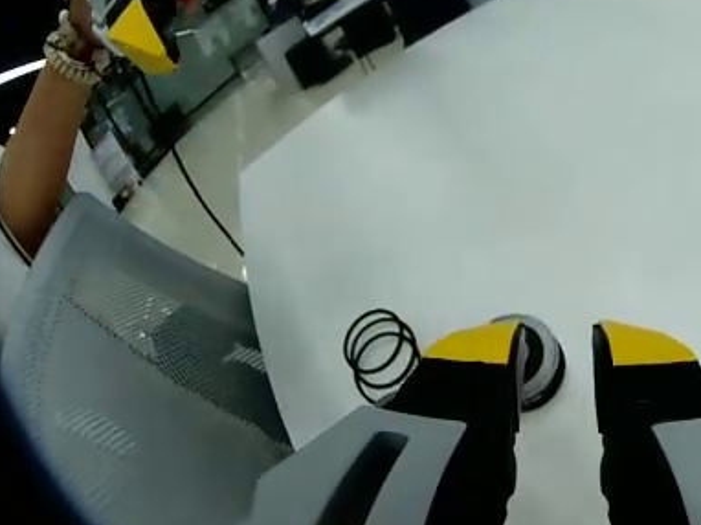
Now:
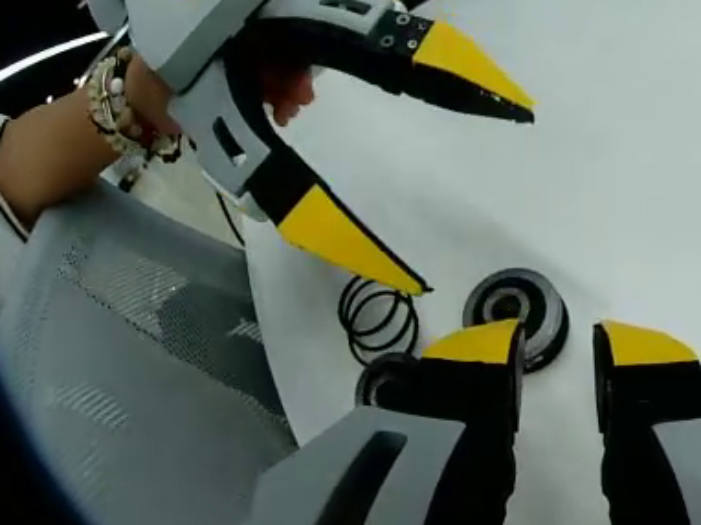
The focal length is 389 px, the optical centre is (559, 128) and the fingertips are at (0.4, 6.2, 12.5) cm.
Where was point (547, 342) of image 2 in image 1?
[545, 382]
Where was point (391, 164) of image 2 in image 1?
[389, 194]
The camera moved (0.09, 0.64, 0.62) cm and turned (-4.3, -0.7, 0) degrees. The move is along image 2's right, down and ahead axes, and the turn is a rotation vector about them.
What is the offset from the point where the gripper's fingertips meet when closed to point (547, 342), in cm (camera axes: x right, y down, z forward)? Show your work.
Same point in image 1: (545, 382)
Lens distortion: too large to triangulate
Depth by eye ≈ 13.2 cm
Right of the camera ≈ -0.5 cm
Down from the camera ≈ 8.2 cm
From the fingertips = (right, down, depth) - fingertips = (-0.5, 8.2, 13.2) - (0.4, 6.2, 12.5) = (-0.9, 2.0, 0.7) cm
Between the fingers? no
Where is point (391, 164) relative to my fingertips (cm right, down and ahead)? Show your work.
Same point in image 1: (389, 194)
Lens distortion: too large to triangulate
Depth by eye ≈ 27.2 cm
Right of the camera ≈ -12.6 cm
Down from the camera ≈ 2.7 cm
From the fingertips = (right, down, depth) - fingertips = (-12.6, 2.7, 27.2) - (0.4, 6.2, 12.5) = (-13.0, -3.5, 14.7) cm
Between the fingers? no
